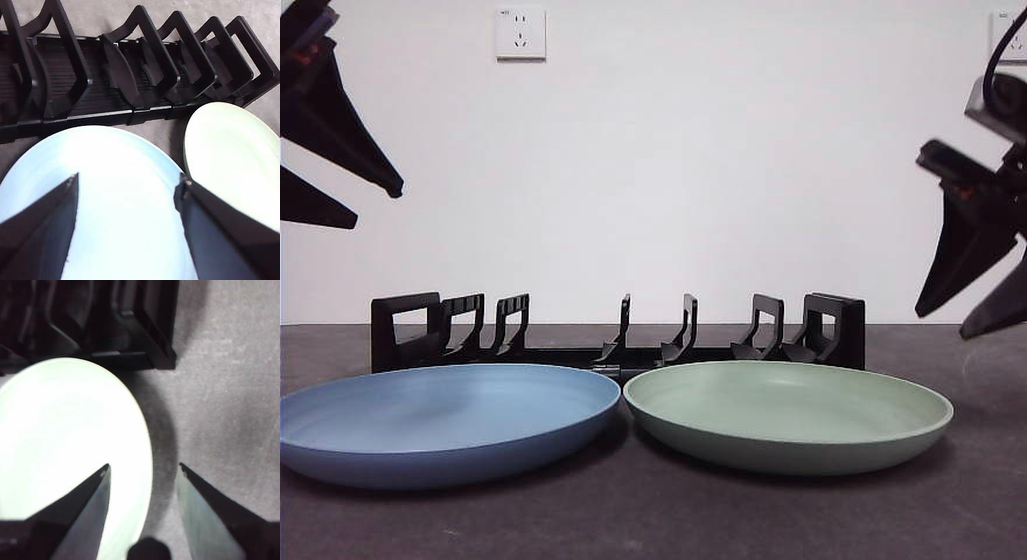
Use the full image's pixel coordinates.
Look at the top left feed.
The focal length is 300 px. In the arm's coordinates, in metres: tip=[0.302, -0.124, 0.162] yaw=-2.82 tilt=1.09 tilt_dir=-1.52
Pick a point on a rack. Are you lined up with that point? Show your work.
Rack: at (77, 81)
Where the gripper would land, going straight down: (40, 273)
Gap right in the picture ≈ -0.009 m, after correcting for the viewing angle (in raw pixels, the point is right of the landing spot)
Gap up in the picture ≈ 0.134 m
Picture right, in the arm's axes = (cos(yaw), sin(yaw)) = (cos(-2.82), sin(-2.82)) = (-0.949, -0.316)
Picture up, in the arm's axes = (-sin(yaw), cos(yaw)) = (0.316, -0.949)
Move = gap right × picture right + gap up × picture up = -0.009 × (-0.949, -0.316) + 0.134 × (0.316, -0.949) = (0.051, -0.124) m
New position = tip + move = (0.302, -0.124) + (0.051, -0.124) = (0.353, -0.248) m
Length of the move = √(0.051² + (-0.124)²) = 0.134 m
Lined up (within 0.02 m)? 0.134 ≥ 0.02, so no
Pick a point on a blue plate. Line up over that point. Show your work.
Blue plate: at (104, 156)
Where the gripper would land, going straight down: (40, 273)
Gap right in the picture ≈ 0.042 m
Gap up in the picture ≈ 0.108 m
Picture right, in the arm's axes = (cos(yaw), sin(yaw)) = (cos(-2.82), sin(-2.82)) = (-0.949, -0.316)
Picture up, in the arm's axes = (-sin(yaw), cos(yaw)) = (0.316, -0.949)
Move = gap right × picture right + gap up × picture up = 0.042 × (-0.949, -0.316) + 0.108 × (0.316, -0.949) = (-0.006, -0.116) m
New position = tip + move = (0.302, -0.124) + (-0.006, -0.116) = (0.296, -0.240) m
Length of the move = √((-0.006)² + (-0.116)²) = 0.116 m
Lined up to begin with (within 0.02 m)? 0.116 ≥ 0.02, so no
